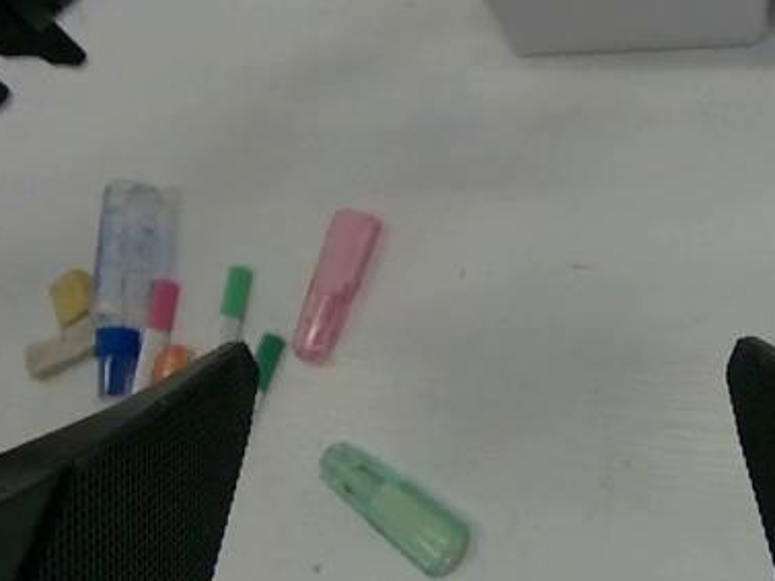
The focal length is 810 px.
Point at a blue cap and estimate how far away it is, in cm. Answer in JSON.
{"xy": [118, 345], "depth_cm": 44.5}
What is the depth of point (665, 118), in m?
0.421
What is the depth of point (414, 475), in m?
0.391
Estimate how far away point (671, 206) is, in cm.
40.2
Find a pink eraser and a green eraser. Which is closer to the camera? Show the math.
Pink eraser: at (336, 282), depth ≈ 43.0 cm
Green eraser: at (395, 504), depth ≈ 37.8 cm
Comparison: 37.8 < 43.0
Closer to the camera: green eraser
